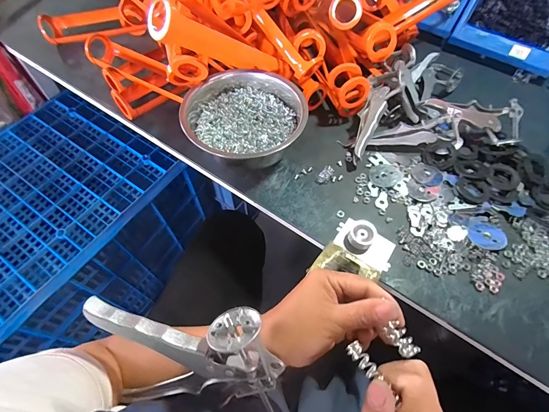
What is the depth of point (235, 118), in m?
0.458
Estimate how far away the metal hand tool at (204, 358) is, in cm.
26.9
